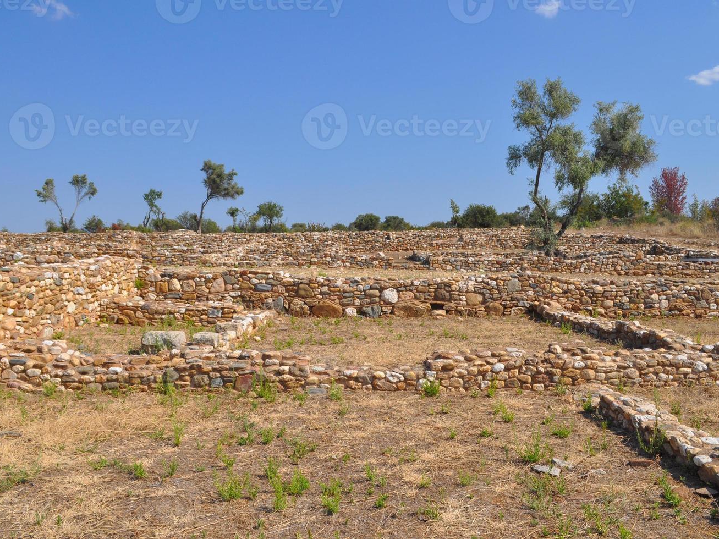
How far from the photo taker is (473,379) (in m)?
7.35

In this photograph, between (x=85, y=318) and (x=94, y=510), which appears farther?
(x=85, y=318)

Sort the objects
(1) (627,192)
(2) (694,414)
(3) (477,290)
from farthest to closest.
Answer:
(1) (627,192) → (3) (477,290) → (2) (694,414)

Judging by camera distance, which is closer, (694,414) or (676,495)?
(676,495)

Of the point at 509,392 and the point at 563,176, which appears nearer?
the point at 509,392

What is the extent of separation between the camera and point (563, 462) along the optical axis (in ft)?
15.9

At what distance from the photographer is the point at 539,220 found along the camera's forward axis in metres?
28.2

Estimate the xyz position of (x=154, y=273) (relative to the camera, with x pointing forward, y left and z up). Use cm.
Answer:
(1397, 553, -11)

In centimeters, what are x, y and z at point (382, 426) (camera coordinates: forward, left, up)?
(588, -27, -179)

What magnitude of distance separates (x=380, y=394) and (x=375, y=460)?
2.12 metres

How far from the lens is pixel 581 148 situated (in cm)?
2683

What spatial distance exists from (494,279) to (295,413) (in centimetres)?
935

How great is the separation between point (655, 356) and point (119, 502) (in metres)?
7.33

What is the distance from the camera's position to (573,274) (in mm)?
21402

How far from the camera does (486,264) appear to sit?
847 inches

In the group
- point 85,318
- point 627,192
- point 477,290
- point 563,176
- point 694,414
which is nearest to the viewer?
point 694,414

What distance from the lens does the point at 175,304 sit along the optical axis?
12205mm

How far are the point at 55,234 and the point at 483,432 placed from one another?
31.0 meters

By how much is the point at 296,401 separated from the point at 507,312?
9117 millimetres

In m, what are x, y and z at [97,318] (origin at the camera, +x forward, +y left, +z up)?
(11.96, 6.04, -1.13)

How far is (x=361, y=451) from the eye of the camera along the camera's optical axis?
517 centimetres

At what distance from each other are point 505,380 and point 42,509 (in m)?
5.70

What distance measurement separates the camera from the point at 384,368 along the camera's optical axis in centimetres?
738
